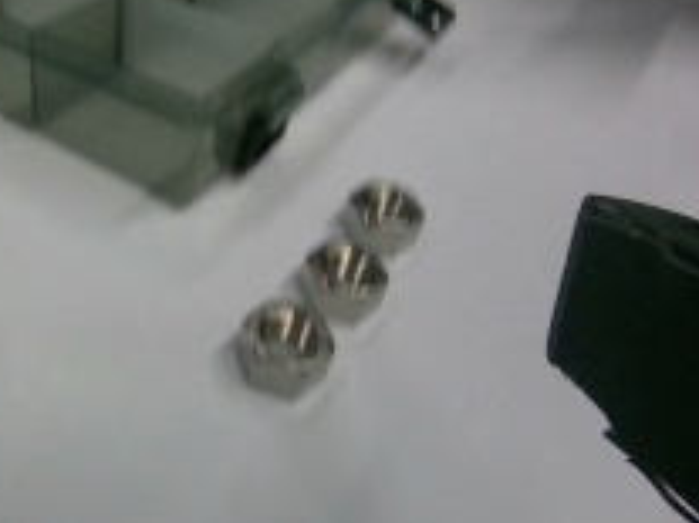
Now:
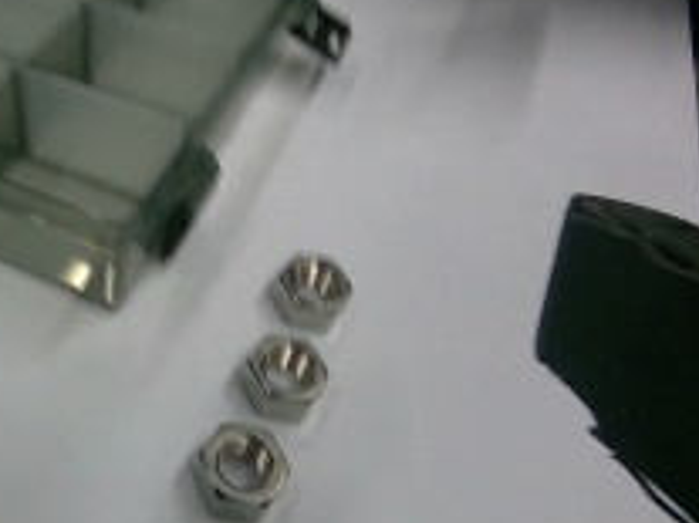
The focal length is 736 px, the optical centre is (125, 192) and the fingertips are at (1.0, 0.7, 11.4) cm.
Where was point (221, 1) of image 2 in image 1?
out of view
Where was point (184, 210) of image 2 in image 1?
[262, 120]
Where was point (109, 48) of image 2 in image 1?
out of view
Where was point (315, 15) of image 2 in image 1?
out of view
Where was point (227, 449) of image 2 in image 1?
[272, 319]
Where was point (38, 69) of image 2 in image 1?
out of view
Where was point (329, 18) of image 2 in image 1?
[433, 1]
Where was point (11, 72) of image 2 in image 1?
out of view
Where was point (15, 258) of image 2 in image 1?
[98, 153]
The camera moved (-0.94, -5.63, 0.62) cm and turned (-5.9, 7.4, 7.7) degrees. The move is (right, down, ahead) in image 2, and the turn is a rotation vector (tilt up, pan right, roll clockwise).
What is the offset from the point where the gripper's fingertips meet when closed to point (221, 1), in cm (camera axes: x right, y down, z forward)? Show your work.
In image 1: out of view, so can't triangulate
Depth by eye ≈ 30.6 cm
Right of the camera = (x - centre x) · depth / focal length = (221 - 125) · 30.6 / 736 = 4.0 cm
Down from the camera = (y - centre y) · depth / focal length = (1 - 192) · 30.6 / 736 = -7.9 cm
From the fingertips = (right, down, depth) - fingertips = (4.0, -7.9, 30.6) - (1.0, 0.7, 11.4) = (3.0, -8.6, 19.2) cm
Between the fingers? no
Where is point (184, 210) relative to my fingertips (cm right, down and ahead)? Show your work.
In image 1: (262, 120)
Lens distortion: small
Corrected for the turn = (262, 120) rotated by (5.9, -7.4, -7.7) degrees = (151, 33)
Shift in y = 33 - 210 = -177 px
Pixels from centre = 33 - 192 = -159 px
Depth = (focal length · move down - pixels from centre · move ahead) / shift = (736 · (-5.63) - (-159) · 0.62) / (-177) = (-4143.68 - (-98.58)) / (-177) = -4045.1 / (-177) = 22.9 cm
Right of the camera = (x - centre x) · depth / focal length = (184 - 125) · 22.9 / 736 = 1.8 cm
Down from the camera = (y - centre y) · depth / focal length = (210 - 192) · 22.9 / 736 = 0.6 cm
From the fingertips = (right, down, depth) - fingertips = (1.8, 0.6, 22.9) - (1.0, 0.7, 11.4) = (0.8, -0.1, 11.5) cm
Between the fingers? no
